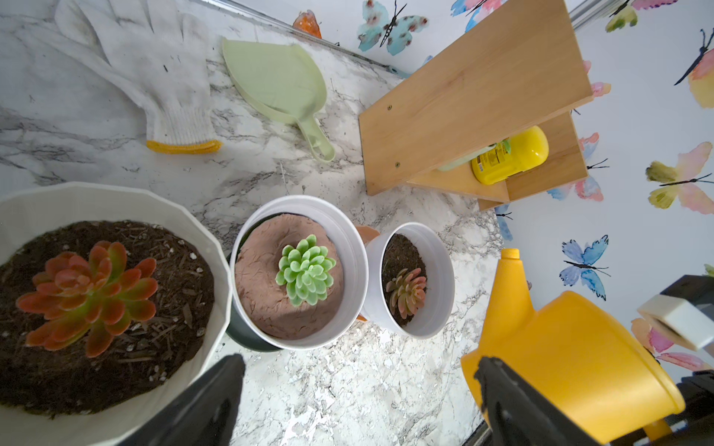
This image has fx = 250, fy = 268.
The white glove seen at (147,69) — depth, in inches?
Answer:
11.0
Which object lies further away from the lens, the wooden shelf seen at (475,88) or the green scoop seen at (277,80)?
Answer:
green scoop
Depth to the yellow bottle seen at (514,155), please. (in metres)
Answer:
0.461
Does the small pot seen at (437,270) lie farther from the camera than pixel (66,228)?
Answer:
Yes.
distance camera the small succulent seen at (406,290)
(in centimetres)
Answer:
30.7
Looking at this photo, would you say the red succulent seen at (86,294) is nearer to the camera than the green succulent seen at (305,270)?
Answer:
Yes.
